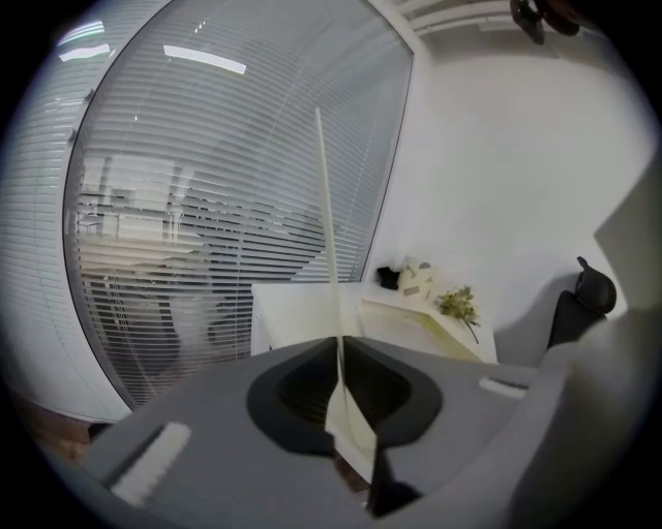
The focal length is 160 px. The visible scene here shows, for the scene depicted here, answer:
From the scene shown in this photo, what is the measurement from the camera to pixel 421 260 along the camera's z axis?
662mm

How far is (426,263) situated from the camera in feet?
2.131

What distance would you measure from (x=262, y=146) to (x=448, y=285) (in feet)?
3.146

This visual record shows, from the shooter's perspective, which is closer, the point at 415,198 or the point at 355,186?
the point at 355,186

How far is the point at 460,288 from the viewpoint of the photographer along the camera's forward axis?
21.15 inches

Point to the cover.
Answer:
(323, 206)

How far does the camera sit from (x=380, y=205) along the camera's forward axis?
697mm

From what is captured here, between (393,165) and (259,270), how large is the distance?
0.747 m

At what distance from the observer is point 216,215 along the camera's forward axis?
352 mm

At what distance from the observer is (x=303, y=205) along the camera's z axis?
497 mm

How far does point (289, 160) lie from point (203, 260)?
38.6cm

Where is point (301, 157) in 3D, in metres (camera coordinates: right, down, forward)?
(-0.101, -0.338, 0.436)

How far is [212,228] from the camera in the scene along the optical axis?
0.355 m

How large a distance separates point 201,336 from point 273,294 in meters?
0.300

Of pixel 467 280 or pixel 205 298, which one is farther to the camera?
pixel 467 280

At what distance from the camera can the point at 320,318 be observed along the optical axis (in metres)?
0.369

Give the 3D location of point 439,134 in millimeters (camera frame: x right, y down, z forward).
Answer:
(645, -785, 676)
